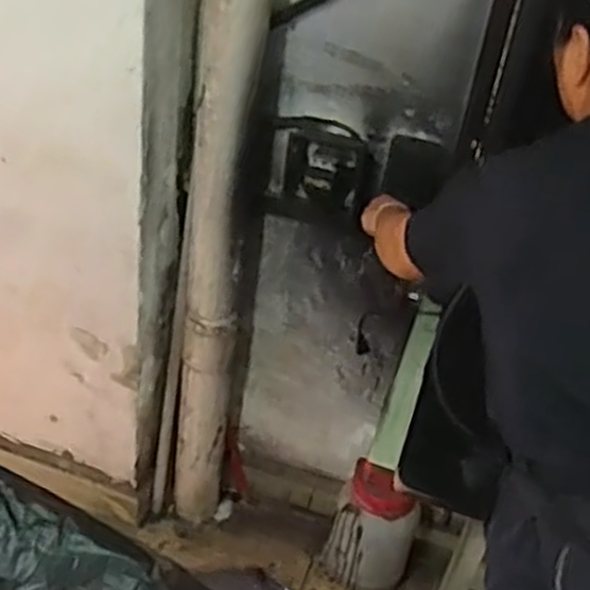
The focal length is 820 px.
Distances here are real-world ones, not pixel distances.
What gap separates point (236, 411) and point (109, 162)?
2.359ft

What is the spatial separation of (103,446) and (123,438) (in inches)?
2.66

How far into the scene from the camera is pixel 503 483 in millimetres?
910

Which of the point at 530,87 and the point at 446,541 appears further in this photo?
the point at 446,541

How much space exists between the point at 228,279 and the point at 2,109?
1.707 feet

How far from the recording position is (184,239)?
1644 millimetres

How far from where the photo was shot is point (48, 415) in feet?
6.030

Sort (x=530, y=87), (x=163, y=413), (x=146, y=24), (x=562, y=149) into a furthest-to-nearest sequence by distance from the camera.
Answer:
(x=163, y=413) → (x=146, y=24) → (x=530, y=87) → (x=562, y=149)

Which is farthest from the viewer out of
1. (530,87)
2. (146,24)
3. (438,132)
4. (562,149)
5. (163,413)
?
(163,413)

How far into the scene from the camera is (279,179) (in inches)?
60.86

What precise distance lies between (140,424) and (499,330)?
3.511ft

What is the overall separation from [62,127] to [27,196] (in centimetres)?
16.9

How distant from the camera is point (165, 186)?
1531 millimetres

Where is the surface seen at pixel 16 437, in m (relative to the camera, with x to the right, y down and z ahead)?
(-0.660, 0.338, 1.927)

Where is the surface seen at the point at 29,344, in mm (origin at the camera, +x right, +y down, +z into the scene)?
(-575, 107, 1760)

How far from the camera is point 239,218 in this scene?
1525mm

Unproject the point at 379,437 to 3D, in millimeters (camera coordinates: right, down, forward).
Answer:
(125, 212, 1221)

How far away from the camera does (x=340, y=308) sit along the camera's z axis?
1678 mm

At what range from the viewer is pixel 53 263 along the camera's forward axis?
5.281 ft

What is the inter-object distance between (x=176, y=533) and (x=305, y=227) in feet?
2.532

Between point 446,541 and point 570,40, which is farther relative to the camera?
point 446,541

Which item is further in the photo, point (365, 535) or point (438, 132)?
point (365, 535)

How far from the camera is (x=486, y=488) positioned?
92.7 centimetres
